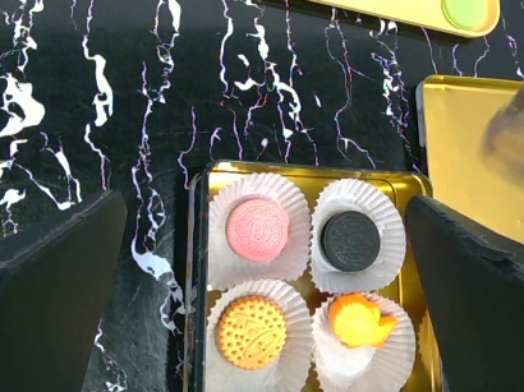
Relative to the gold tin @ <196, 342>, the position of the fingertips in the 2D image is higher.
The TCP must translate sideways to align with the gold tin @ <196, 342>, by 1.7 inches to the left.
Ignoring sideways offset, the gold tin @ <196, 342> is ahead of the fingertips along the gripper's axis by 0.8 inches.
